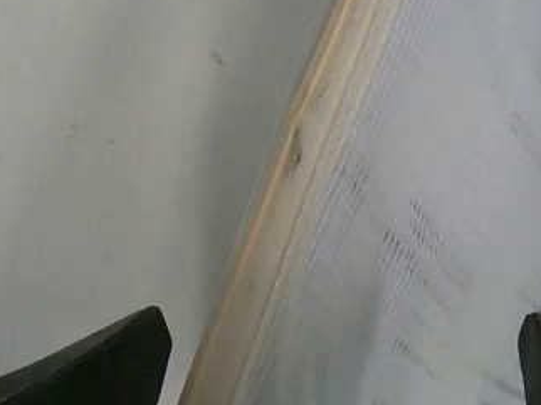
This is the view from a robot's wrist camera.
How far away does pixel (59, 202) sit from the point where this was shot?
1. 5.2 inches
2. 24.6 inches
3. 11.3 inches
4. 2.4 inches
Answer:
3.
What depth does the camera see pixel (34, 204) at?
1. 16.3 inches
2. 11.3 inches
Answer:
2.
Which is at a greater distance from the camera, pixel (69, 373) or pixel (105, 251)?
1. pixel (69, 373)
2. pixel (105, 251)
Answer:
2.
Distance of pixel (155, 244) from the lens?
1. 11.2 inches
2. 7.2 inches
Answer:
1.
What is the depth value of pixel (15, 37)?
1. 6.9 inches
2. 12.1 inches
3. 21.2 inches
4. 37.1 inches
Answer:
2.
